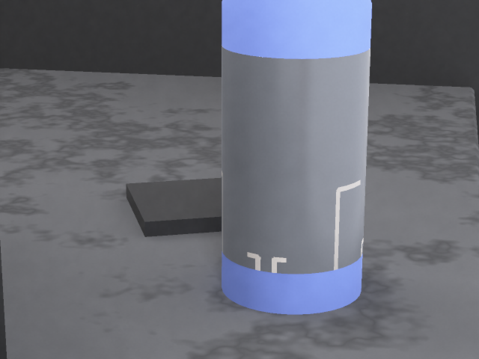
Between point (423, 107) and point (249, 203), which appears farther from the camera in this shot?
point (423, 107)

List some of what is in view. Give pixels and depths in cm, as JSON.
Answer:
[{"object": "tile", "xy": [177, 206], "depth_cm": 49.7}]

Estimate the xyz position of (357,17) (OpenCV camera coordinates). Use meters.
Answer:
(0.039, -0.053, 0.383)

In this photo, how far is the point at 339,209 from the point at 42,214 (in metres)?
0.163

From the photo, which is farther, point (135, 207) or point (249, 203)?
point (135, 207)

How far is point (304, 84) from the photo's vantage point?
38.0 cm

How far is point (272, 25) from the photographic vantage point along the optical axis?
376mm

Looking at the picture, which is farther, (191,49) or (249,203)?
(191,49)

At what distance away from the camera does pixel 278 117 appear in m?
0.384

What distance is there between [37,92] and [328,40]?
1.311 ft

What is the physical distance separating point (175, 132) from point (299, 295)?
0.853ft

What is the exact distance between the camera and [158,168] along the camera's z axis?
1.894 feet

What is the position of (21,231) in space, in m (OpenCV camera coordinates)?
(-0.091, 0.022, 0.486)

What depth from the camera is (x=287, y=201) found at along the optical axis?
39.2cm

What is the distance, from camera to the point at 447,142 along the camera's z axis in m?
0.629

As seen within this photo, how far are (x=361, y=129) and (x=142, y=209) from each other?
0.130 m

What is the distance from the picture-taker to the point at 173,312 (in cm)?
40.5

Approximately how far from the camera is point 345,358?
0.370m
